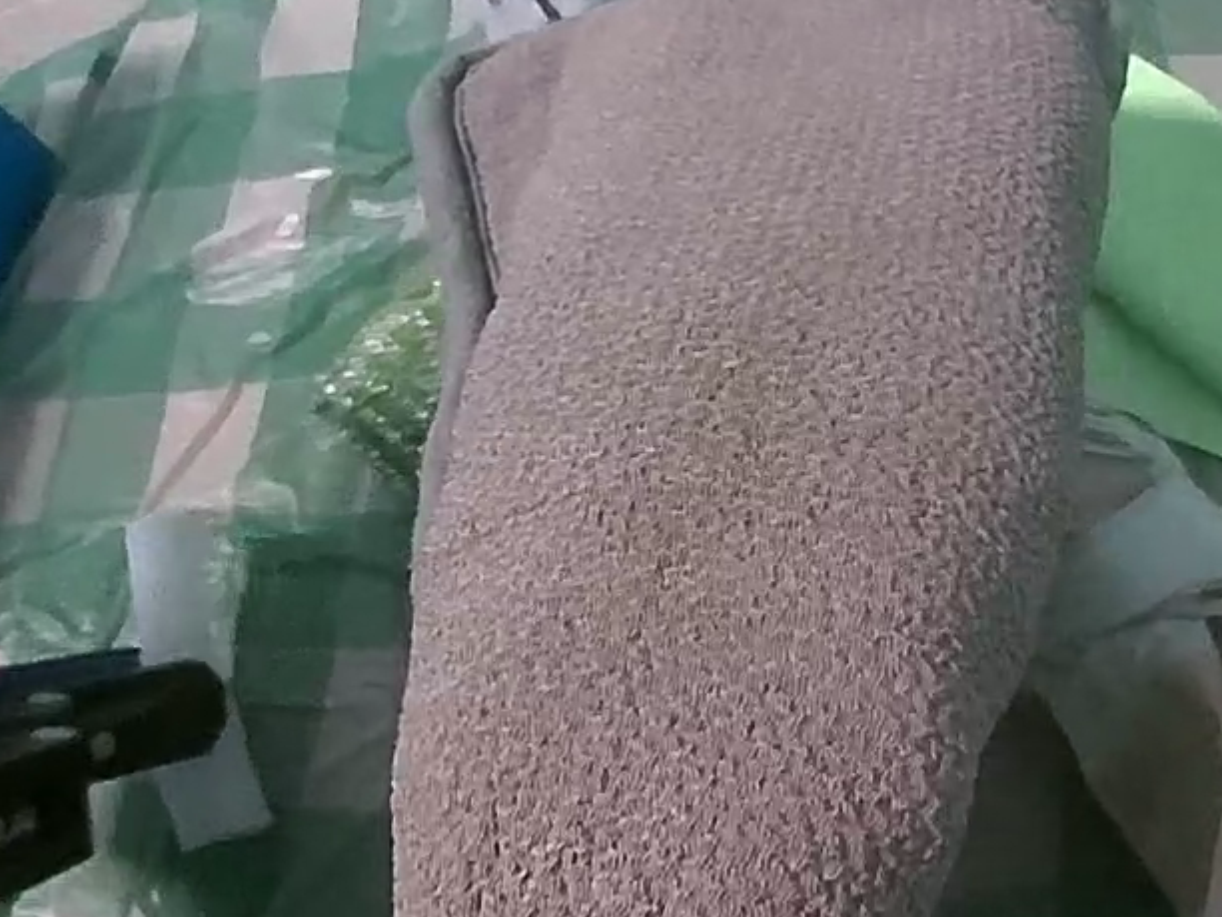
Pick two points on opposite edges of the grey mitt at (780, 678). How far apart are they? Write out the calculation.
True span ≈ 5.1 cm
Edge pixels: (411, 653), (1012, 694)
Apparent span = √((1012 - 411)² + (694 - 653)²) = 602 px
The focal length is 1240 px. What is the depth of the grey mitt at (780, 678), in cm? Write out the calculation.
Distance from the camera = focal length × true span / apparent span = 1240 × 5.1 / 602 = 10.5 cm
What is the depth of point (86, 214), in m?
0.314
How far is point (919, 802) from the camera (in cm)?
9.1
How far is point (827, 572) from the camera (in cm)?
10.0
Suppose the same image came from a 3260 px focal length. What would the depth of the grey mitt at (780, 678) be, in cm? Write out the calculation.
Distance from the camera = focal length × true span / apparent span = 3260 × 5.1 / 602 = 27.6 cm
